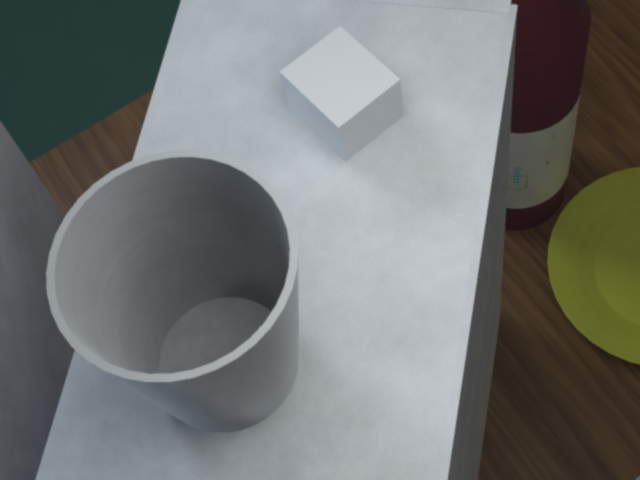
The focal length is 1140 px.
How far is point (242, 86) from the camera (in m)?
0.562
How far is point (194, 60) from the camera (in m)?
0.572
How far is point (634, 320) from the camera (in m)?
0.904
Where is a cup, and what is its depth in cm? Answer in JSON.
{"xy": [183, 286], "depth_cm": 49.2}
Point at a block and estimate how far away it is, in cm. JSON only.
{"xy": [343, 93], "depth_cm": 51.6}
